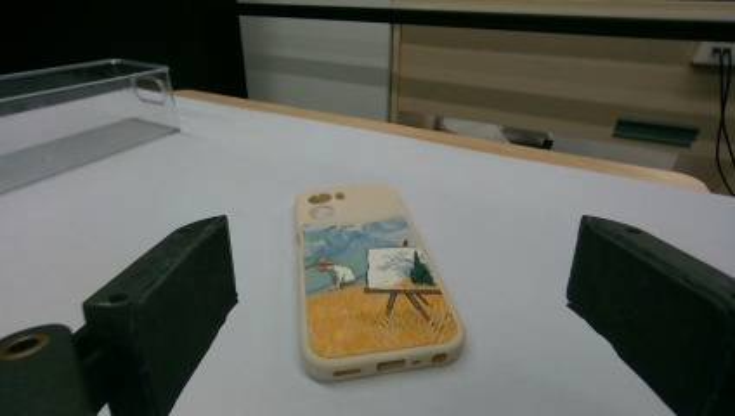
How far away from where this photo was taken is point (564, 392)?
167 mm

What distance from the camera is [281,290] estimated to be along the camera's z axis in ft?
0.733

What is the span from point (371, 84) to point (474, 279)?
1.422m

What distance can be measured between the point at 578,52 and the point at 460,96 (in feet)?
1.344

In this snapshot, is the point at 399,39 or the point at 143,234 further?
the point at 399,39

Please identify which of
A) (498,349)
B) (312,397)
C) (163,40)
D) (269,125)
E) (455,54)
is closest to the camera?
(312,397)

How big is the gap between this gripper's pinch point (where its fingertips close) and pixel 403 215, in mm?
162

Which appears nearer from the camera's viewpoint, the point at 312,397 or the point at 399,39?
the point at 312,397

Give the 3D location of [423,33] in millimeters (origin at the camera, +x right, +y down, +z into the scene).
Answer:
(210, -641, 1383)

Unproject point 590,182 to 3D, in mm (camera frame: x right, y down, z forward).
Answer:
(203, -23, 340)

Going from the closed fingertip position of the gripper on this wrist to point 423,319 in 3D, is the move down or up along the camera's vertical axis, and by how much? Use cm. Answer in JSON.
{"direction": "down", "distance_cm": 5.0}

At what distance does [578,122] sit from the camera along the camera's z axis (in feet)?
4.287

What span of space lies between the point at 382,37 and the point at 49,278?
1.417m

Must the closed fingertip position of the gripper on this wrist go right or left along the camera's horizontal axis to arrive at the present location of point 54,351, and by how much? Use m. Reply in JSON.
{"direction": "left", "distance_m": 0.055}

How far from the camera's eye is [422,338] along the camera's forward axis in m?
0.179

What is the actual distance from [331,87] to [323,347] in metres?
1.574

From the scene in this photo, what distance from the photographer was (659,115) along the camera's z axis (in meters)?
1.186

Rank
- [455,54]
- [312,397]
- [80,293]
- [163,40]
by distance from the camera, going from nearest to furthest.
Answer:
1. [312,397]
2. [80,293]
3. [163,40]
4. [455,54]

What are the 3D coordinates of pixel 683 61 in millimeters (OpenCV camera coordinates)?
(922, -426, 1089)

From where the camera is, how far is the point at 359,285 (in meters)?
0.210

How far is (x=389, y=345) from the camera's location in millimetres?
176

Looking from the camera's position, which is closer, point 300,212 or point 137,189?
point 300,212

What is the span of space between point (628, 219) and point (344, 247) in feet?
0.727

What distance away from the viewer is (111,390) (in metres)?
0.062

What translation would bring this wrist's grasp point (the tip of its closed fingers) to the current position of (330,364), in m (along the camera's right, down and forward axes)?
(-0.025, 0.064, 0.056)

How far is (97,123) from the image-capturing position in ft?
1.229

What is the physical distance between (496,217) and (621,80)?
1.209 m
